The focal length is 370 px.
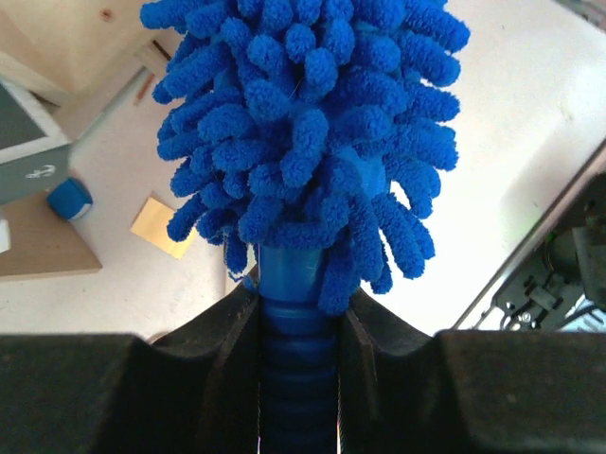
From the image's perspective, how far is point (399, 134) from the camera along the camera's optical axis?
0.098m

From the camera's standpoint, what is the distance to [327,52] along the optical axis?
85 mm

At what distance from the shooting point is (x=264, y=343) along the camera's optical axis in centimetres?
10.9

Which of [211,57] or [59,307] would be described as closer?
[211,57]

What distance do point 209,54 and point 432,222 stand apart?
1.310ft

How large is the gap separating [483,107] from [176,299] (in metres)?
0.454

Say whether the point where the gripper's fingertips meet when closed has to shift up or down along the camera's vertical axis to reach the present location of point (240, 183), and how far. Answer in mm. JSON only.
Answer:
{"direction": "up", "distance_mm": 29}

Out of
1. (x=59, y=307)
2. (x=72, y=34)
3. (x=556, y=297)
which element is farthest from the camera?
(x=59, y=307)

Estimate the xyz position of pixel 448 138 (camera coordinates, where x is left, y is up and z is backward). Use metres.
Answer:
(-0.039, 0.024, -0.100)

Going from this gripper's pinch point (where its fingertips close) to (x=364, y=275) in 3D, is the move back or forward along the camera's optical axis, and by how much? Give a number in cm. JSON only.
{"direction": "back", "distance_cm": 5.0}

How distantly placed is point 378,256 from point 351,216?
0.013 meters

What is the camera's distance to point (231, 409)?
6.5 cm

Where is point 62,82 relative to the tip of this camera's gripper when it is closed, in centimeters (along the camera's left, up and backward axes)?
(15.3, 11.1, -8.8)

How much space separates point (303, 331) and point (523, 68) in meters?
0.487

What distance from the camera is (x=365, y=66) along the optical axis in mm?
90

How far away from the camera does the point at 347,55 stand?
88 mm

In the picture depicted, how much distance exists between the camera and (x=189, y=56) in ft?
0.334

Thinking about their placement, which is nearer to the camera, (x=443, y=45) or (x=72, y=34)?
(x=443, y=45)

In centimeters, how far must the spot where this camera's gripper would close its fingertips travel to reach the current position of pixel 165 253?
38.1

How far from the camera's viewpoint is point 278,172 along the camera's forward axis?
0.093 meters

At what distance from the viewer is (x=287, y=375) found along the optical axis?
0.349 ft

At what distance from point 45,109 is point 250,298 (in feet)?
0.711

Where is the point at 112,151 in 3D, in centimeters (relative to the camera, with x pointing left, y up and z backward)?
(25.9, 10.2, -50.1)

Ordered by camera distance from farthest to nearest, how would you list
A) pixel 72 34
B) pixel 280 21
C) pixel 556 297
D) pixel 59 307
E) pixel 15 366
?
pixel 59 307 → pixel 556 297 → pixel 72 34 → pixel 280 21 → pixel 15 366

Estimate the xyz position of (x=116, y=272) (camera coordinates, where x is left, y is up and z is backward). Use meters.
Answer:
(0.248, -0.062, -0.492)

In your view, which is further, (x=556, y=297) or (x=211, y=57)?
(x=556, y=297)

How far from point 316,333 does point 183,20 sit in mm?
94
